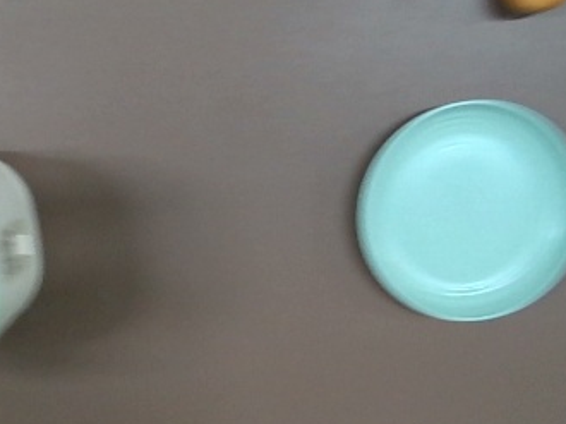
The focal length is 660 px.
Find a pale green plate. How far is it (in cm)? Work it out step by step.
Location: (472, 203)
Opposite edges: (473, 102), (473, 320)
Span in pixels = 320 - 102 = 218 px
Physical span ≈ 19.7 cm
Depth = focal length * physical span / span in pixels = 660 * 19.7 / 218 = 59.6 cm
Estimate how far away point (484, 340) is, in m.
0.625
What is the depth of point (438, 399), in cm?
63.4
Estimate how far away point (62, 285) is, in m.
0.620
